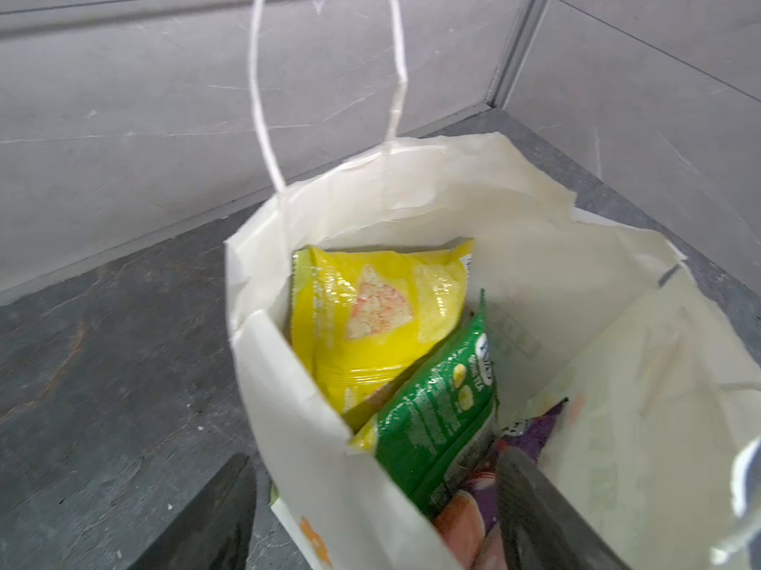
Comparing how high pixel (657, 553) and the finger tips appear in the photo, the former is lower.
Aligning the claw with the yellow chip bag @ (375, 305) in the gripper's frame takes 0.1 centimeters to the right and 3.0 centimeters down.
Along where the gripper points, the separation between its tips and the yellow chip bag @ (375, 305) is 12.6 centimeters.
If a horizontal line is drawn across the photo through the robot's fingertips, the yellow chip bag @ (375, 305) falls above it.
